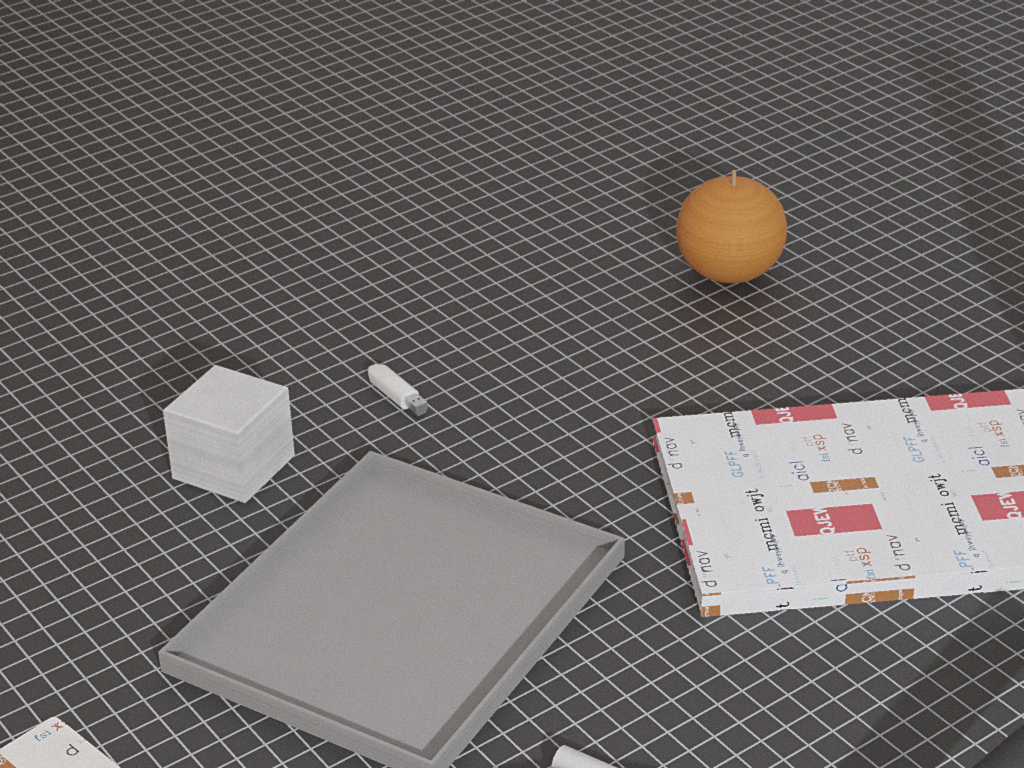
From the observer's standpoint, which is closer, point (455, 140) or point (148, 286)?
point (148, 286)

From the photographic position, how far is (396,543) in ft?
3.723

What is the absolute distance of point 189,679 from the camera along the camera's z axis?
1.051 metres

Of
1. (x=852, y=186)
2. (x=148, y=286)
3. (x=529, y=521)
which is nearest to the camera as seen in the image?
(x=529, y=521)

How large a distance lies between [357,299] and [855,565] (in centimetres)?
39.8

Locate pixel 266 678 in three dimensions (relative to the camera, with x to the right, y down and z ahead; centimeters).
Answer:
(-12.2, 14.6, 105.0)

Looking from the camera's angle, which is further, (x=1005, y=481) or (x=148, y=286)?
(x=148, y=286)

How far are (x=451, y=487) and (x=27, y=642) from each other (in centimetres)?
24.2

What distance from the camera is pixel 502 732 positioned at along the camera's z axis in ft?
3.346

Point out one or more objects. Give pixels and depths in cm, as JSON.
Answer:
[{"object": "cube", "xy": [229, 433], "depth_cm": 114.5}, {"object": "plug", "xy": [397, 389], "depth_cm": 124.0}]

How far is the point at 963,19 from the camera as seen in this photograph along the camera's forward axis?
5.450 ft

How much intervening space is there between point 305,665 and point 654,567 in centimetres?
19.4

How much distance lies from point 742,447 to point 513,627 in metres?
0.186

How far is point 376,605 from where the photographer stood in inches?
43.05

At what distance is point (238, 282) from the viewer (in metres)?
1.361

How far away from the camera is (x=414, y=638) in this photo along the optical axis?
107.2 cm

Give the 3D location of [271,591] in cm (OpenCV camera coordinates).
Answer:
(-12.5, 10.8, 110.4)

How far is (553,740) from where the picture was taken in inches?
39.95
